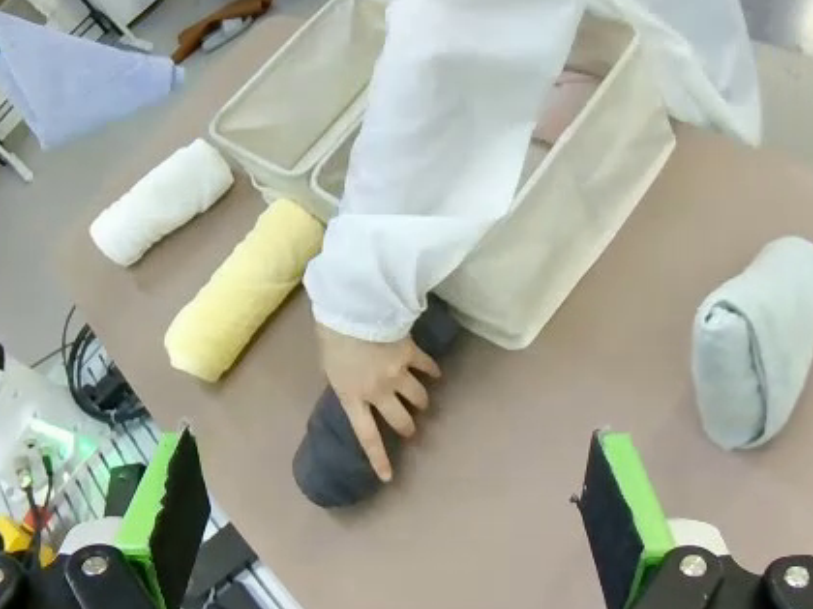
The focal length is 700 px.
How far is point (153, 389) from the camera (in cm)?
81.1
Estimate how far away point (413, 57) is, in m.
0.454
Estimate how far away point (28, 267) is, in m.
2.907
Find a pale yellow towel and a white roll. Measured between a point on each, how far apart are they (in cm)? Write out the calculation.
Pale yellow towel: pixel (248, 287), depth ≈ 73.8 cm
White roll: pixel (188, 182), depth ≈ 92.2 cm
Difference across the image ≈ 16.9 cm
Depth difference = 92.2 − 73.8 = 18.4 cm
Total distance = √(difference across the image² + depth difference²) = √(16.9² + 18.4²) = 25.0 cm
